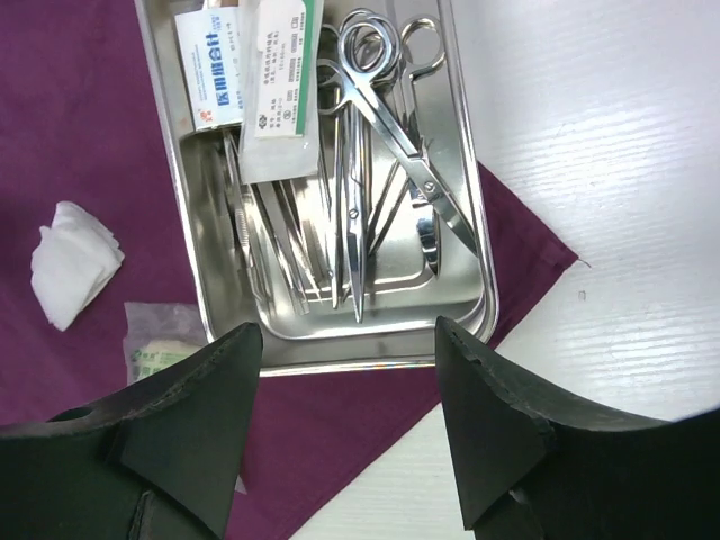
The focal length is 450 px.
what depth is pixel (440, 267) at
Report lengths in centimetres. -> 24.4 cm
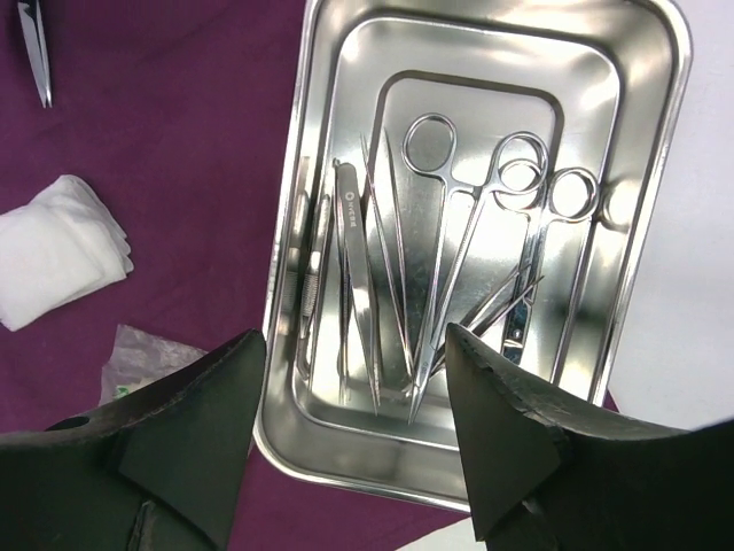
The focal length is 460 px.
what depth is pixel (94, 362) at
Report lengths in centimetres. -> 26.4 cm
